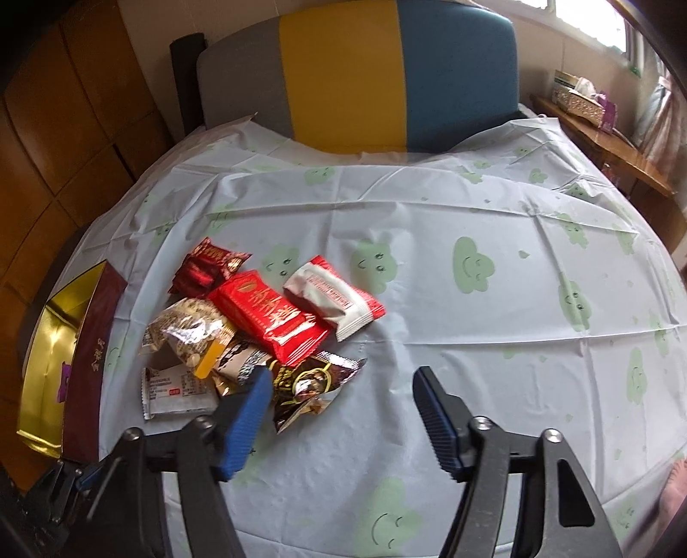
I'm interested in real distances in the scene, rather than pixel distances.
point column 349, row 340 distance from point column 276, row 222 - 173 millimetres
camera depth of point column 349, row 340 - 211 millimetres
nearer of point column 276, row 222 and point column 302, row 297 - point column 302, row 297
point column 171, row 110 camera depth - 929 millimetres
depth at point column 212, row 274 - 240 millimetres
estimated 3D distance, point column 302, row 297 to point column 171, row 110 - 1529 millimetres
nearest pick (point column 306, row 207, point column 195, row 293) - point column 195, row 293
